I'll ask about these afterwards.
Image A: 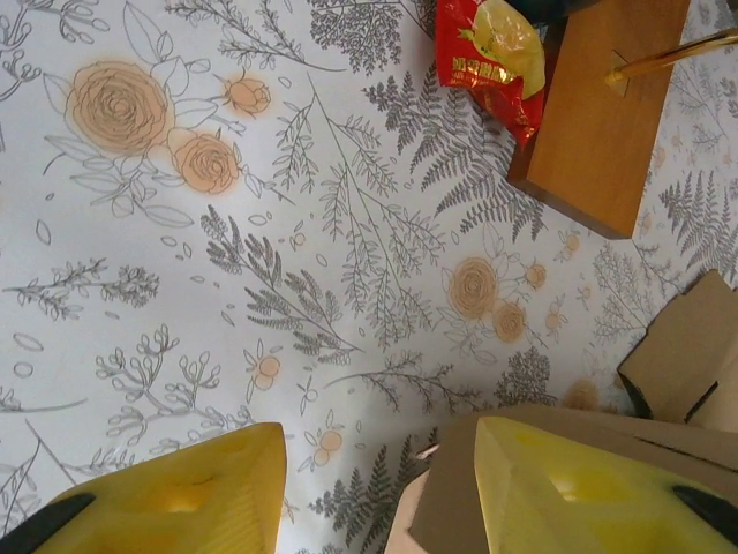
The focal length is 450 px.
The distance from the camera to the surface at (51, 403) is 18.8 cm.
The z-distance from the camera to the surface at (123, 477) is 7.0 cm.
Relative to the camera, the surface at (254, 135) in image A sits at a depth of 22.0 cm.
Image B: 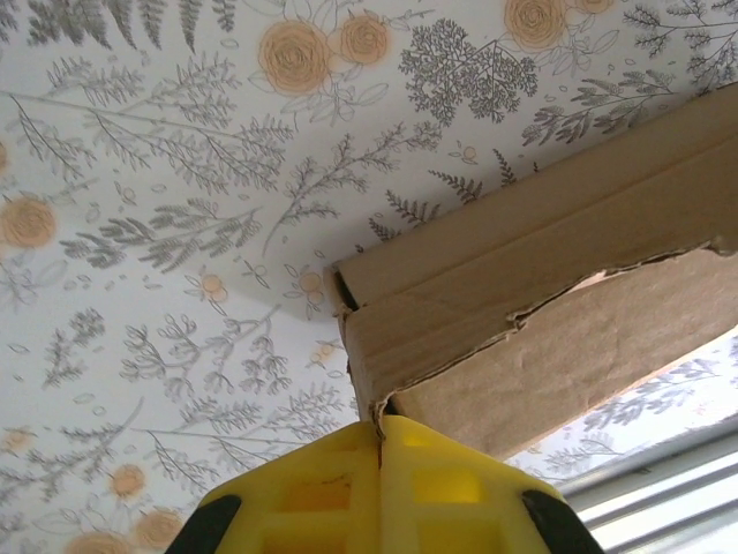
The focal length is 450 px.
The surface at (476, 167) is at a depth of 27.8 cm.
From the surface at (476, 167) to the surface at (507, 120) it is 3.5 cm.
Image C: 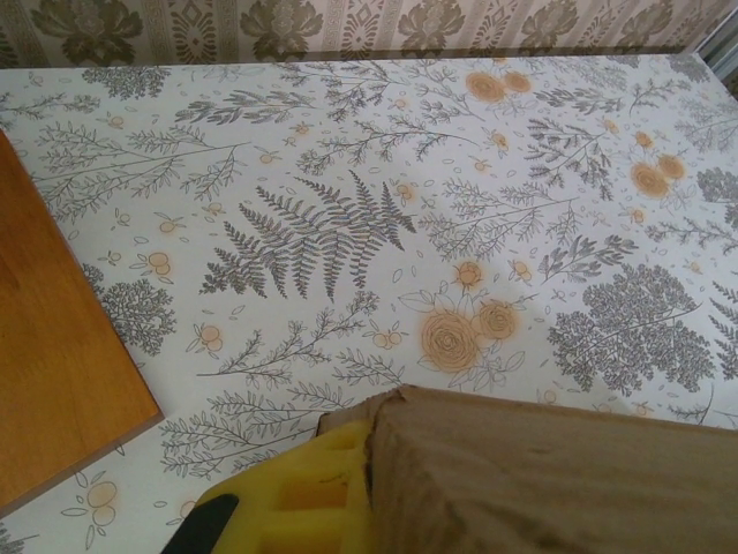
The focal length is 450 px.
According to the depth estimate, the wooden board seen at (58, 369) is 22.6 cm from the camera.
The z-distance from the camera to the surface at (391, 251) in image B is 25.3 cm.
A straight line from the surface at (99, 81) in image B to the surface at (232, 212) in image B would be 9.8 cm long.
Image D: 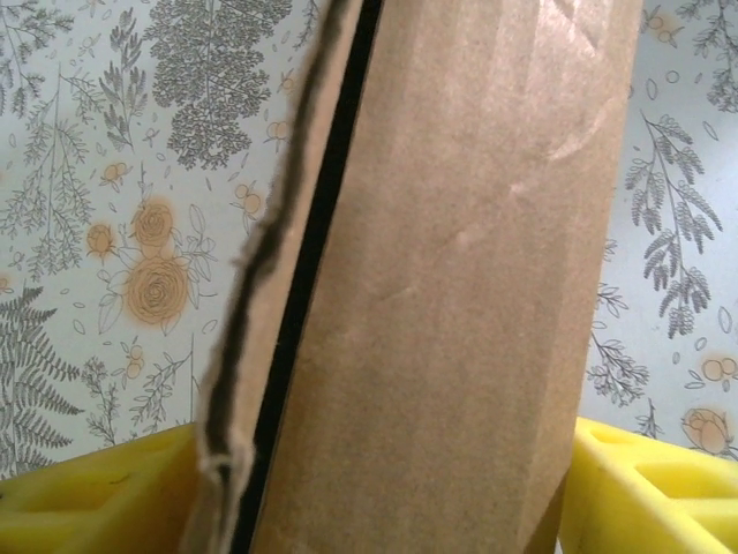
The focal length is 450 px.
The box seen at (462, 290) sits 7.2 cm from the camera.
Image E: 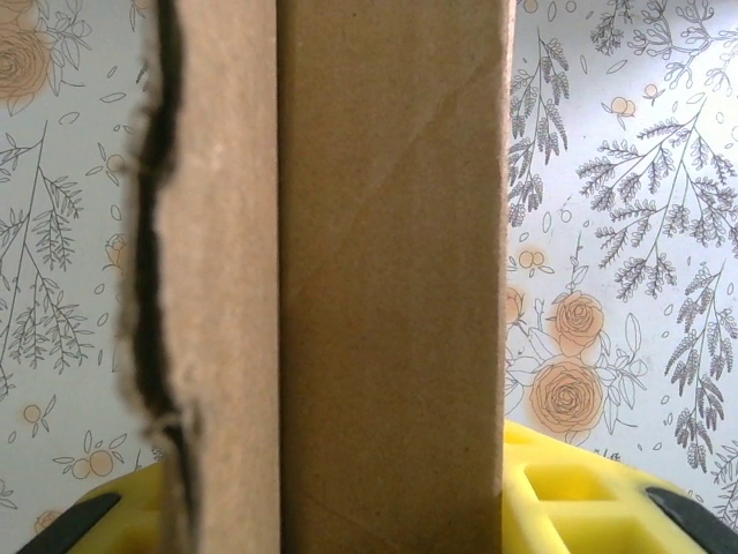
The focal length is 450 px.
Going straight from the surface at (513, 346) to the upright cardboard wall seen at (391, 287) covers 19.0 cm.
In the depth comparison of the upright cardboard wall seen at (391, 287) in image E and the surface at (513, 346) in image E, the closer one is the upright cardboard wall seen at (391, 287) in image E.
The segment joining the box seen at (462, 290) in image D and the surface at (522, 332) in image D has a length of 1.2 cm.
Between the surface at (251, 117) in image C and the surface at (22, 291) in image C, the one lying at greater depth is the surface at (251, 117) in image C.
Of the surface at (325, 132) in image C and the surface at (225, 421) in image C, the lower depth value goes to the surface at (225, 421) in image C.
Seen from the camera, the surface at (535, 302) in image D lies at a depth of 7.4 cm.
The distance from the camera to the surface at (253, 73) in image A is 21.8 cm.
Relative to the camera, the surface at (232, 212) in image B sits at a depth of 26.2 cm.
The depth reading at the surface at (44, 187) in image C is 28.5 cm.
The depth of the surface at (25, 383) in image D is 27.6 cm.
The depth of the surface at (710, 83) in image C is 53.6 cm.
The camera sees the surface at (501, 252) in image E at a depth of 6.2 cm.
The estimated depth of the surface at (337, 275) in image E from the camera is 6.3 cm.
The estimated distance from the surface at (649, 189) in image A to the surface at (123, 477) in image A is 42.4 cm.
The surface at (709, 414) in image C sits 32.6 cm from the camera.
